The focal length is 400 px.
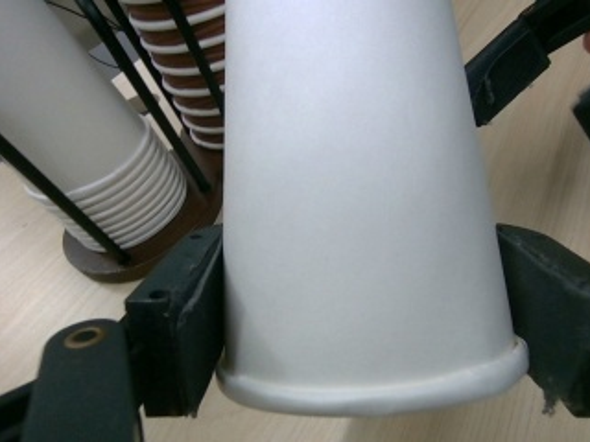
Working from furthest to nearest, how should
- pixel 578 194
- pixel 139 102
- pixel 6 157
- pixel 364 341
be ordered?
pixel 139 102 > pixel 578 194 > pixel 6 157 > pixel 364 341

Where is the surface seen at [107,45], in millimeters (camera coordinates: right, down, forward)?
(-86, -82, 193)

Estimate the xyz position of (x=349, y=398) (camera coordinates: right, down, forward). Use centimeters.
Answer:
(0.9, 2.8, 6.3)

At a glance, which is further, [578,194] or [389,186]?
[578,194]

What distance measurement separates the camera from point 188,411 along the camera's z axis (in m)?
0.072

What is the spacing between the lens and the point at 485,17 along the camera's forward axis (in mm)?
333

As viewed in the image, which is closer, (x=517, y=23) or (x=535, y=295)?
(x=535, y=295)

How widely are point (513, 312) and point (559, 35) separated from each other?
13.2 centimetres

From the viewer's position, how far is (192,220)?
0.819 feet

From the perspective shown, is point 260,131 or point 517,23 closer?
point 260,131

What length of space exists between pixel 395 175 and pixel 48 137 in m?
0.185

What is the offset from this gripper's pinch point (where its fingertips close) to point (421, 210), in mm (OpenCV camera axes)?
(2, -9, -45)

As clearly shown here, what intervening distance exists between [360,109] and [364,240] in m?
0.023

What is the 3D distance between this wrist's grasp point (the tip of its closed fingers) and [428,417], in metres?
0.088

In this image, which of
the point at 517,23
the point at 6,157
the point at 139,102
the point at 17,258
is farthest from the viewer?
the point at 139,102

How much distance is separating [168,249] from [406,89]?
0.197m

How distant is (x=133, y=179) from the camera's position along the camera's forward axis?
22.4cm

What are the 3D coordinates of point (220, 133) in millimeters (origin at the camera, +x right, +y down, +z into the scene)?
(-49, -58, 270)

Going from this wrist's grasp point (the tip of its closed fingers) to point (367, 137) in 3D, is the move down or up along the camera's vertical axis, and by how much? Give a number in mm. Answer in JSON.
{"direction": "up", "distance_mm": 22}

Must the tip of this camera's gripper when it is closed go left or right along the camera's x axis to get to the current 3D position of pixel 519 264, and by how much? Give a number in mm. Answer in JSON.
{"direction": "right", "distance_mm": 25}

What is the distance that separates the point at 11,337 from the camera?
0.244 metres

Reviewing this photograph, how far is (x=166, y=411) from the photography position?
0.072m

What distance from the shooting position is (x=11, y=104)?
18.3 centimetres

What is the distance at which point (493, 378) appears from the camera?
0.065 m

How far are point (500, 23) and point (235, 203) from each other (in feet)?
1.129

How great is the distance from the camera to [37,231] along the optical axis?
0.306 meters
